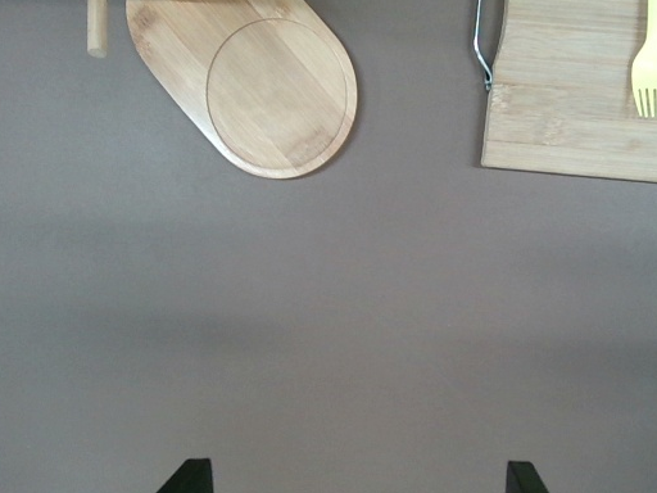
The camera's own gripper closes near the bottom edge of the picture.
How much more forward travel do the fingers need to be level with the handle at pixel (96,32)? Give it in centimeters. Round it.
Estimated 14 centimeters.

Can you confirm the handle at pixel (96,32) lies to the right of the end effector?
nope

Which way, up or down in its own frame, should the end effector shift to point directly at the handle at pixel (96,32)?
It's up.

